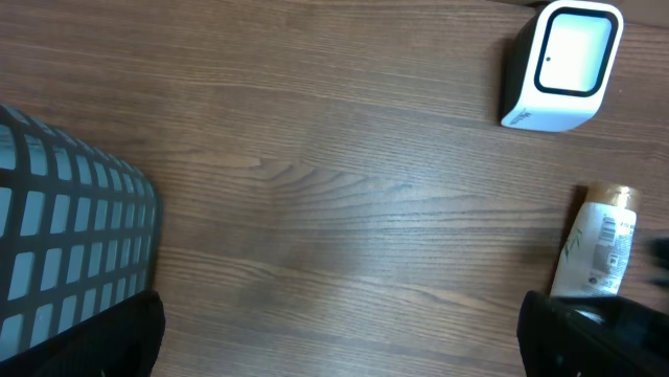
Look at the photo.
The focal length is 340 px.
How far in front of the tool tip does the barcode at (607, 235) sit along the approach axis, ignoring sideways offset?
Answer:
Approx. 0.241 m.
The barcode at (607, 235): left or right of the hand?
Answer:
The answer is right.
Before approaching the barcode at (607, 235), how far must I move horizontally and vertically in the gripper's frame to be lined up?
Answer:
You'd move 0.300 m right and 0.135 m down.
